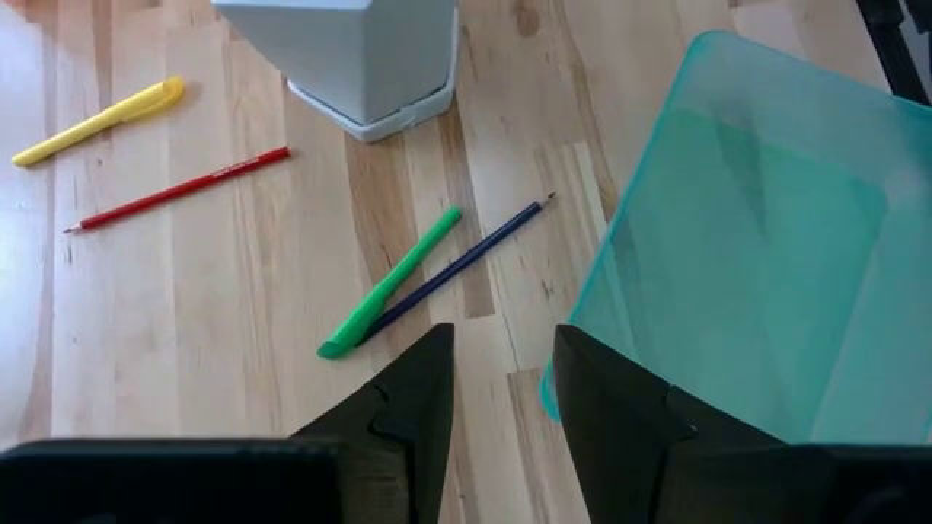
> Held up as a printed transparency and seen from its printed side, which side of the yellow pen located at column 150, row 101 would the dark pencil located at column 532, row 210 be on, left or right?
Right.
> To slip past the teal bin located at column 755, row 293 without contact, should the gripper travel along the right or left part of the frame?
Left.
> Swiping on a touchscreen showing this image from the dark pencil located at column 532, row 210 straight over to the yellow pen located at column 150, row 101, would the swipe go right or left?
Left.
